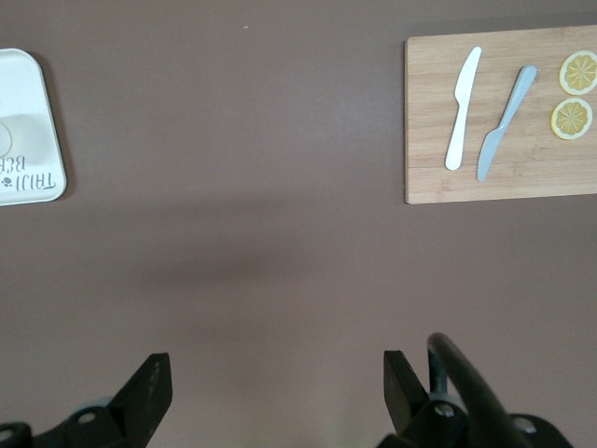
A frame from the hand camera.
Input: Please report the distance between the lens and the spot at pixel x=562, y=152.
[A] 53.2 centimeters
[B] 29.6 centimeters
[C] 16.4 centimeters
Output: [A]
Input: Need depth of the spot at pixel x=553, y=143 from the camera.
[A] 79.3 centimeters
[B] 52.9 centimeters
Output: [B]
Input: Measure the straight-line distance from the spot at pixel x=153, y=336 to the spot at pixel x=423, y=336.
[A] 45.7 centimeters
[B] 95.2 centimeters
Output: [A]
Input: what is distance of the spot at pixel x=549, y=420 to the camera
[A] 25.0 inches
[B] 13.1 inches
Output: [A]
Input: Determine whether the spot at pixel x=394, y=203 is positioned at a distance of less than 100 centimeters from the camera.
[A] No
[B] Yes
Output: [B]
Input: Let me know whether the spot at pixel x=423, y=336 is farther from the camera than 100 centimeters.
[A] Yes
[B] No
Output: [B]
